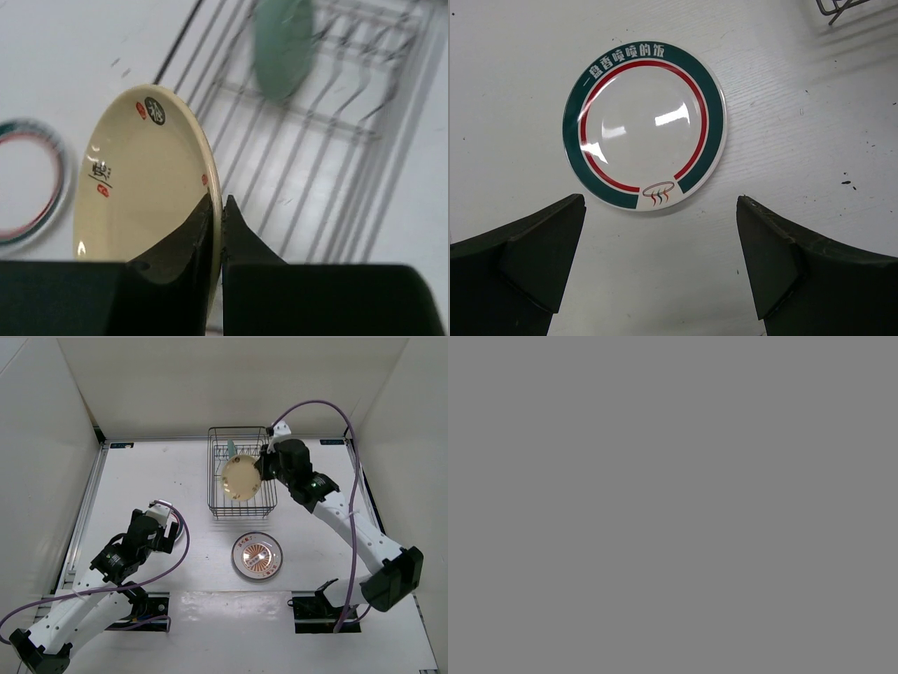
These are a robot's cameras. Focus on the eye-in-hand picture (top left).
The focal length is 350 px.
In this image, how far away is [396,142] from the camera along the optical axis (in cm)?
41.5

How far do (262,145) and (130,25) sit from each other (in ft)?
0.931

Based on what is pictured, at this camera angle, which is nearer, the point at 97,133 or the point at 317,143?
the point at 97,133

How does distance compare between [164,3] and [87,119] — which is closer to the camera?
[87,119]

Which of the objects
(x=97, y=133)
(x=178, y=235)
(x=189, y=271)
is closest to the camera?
(x=189, y=271)

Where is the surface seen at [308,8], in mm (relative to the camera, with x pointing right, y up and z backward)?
(98, 186, -396)

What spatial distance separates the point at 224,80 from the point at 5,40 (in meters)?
0.378

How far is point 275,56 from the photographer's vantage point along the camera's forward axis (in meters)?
0.369

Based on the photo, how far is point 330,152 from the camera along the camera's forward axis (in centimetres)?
42.5

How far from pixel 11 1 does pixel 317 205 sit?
0.602 metres

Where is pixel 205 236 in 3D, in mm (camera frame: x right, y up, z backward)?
(-5, -20, -101)

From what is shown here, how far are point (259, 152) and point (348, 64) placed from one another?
0.561 ft

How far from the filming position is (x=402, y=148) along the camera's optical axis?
41.2 cm

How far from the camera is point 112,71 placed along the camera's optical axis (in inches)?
20.18

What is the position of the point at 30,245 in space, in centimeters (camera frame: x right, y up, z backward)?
(-25.3, -10.1, -45.6)

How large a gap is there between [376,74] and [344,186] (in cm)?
15.9

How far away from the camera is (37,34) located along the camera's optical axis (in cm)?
55.8

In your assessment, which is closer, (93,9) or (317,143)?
(317,143)

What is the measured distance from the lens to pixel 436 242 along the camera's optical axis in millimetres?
377

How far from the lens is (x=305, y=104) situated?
448 millimetres

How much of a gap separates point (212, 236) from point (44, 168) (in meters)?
0.447

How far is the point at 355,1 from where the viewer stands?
47.8 cm

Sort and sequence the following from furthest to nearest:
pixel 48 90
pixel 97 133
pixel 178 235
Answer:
pixel 48 90 > pixel 97 133 > pixel 178 235
